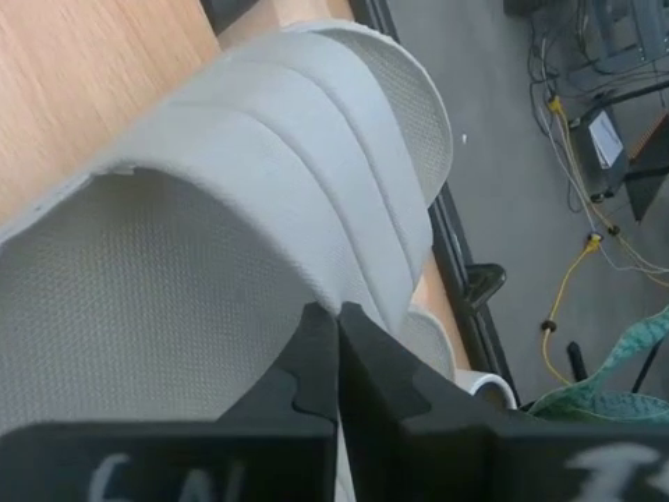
### The spot at pixel (512, 232) vs the spot at pixel (416, 218): is the first one farther from the camera?
A) No
B) Yes
B

### The spot at pixel (555, 116) — depth?
A) 295 cm
B) 150 cm
C) 76 cm
D) 580 cm
A

### What's the camera depth reading for the light grey slide at (204, 292)?
A) 65 cm
B) 15 cm
C) 40 cm
D) 24 cm
B

### Please report the distance between the lens and the spot at pixel (549, 95).
A) 63 cm
B) 175 cm
C) 105 cm
D) 293 cm
D

### From the camera's viewpoint, is the spot at pixel (615, 78) closer in than the spot at pixel (350, 149)?
A) No
B) Yes
A

### the depth at the spot at pixel (195, 303)?
A) 15 cm
B) 8 cm
C) 26 cm
D) 46 cm
A

### How far is the spot at pixel (350, 149) from the light grey slide at (204, 292)?
A) 14 cm
B) 7 cm
B

### Can you measure the spot at pixel (555, 116) to the spot at pixel (512, 232)?
A) 355 cm
B) 188 cm
C) 100 cm
C

